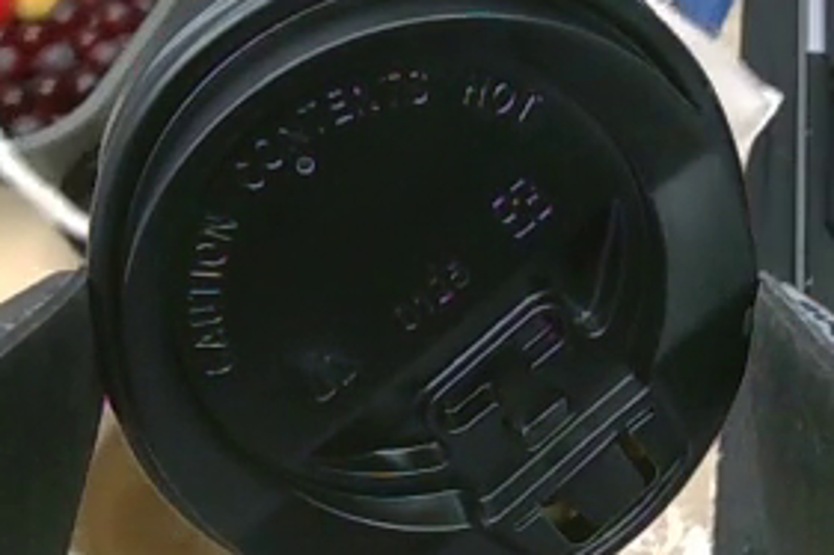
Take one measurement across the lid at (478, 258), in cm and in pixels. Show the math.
Physical size ≈ 8.1 cm
Endpoints: (97, 319), (745, 216)
Size in pixels = √((745 - 97)² + (319 - 216)²) = 656 px
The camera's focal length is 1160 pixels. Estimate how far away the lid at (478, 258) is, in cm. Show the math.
Depth = focal length · physical size / size in pixels = 1160 · 8.1 / 656 = 14.3 cm
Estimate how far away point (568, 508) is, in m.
0.147
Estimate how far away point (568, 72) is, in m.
0.139
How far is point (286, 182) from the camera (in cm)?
13.6
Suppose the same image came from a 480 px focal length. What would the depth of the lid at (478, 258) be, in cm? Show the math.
Depth = focal length · physical size / size in pixels = 480 · 8.1 / 656 = 5.9 cm
